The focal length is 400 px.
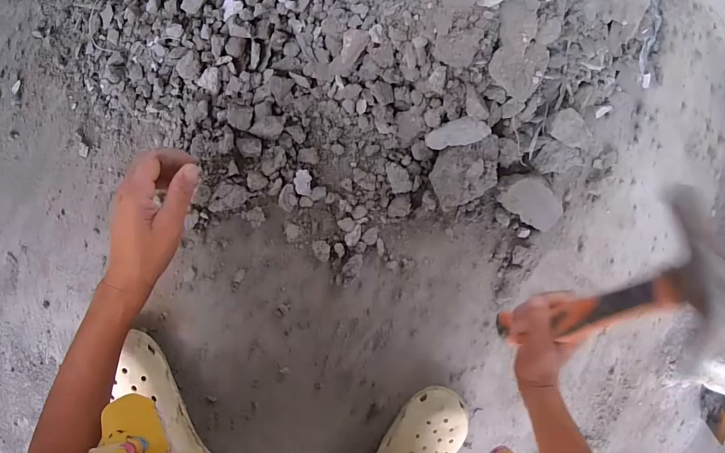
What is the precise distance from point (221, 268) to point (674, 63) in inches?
34.81

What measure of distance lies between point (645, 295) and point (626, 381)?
2.104 ft

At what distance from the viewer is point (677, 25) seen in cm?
56.9

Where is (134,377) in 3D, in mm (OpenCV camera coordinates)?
(-251, 148, 349)

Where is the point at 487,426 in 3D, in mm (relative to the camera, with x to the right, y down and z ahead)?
(183, 310, 536)

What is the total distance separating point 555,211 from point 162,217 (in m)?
0.471

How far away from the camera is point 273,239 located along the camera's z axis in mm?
426

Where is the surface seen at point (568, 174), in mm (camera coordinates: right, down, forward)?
(301, -82, 526)

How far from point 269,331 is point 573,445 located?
1.155ft

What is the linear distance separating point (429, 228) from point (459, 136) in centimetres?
11.9

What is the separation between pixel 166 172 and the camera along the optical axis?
0.968 ft

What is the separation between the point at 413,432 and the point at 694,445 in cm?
125.2

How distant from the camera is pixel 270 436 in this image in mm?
445

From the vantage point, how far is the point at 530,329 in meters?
0.324

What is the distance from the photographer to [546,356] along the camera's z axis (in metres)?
0.313

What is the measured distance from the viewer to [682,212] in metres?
0.171

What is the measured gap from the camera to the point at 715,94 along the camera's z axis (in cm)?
62.8

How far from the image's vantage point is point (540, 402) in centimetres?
32.8
